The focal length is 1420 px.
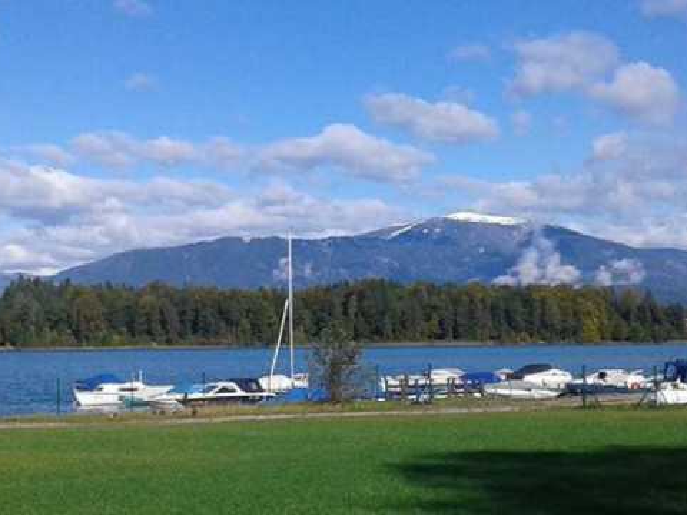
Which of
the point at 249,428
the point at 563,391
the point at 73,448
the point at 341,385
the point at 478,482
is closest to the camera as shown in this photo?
the point at 478,482

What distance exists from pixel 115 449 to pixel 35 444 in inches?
127

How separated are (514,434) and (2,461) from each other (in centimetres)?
1250

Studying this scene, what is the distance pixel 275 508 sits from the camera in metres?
19.9

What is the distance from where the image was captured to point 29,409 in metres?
63.5

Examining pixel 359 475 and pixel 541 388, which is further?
pixel 541 388

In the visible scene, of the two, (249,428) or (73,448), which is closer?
(73,448)

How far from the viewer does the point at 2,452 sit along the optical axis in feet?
103

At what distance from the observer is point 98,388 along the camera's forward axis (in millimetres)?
71566

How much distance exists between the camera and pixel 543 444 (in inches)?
1226

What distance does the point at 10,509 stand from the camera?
2043 cm

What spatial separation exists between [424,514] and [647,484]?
4.69 meters

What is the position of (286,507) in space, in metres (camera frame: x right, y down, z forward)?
(-0.80, 3.51, 19.99)

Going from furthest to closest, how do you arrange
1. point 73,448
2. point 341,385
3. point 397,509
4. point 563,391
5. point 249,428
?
point 563,391, point 341,385, point 249,428, point 73,448, point 397,509

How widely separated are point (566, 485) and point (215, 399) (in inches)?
1658

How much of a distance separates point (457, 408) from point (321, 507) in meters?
30.1

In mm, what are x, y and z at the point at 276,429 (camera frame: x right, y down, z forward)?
(-1818, 4709, 38783)

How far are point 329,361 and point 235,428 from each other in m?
13.7

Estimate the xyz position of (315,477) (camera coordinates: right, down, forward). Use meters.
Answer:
(-0.48, 3.75, 24.29)

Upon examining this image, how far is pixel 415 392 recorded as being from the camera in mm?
62737

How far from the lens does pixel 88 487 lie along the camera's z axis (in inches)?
925

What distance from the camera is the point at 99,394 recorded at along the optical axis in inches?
2739

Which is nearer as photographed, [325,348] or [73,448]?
[73,448]
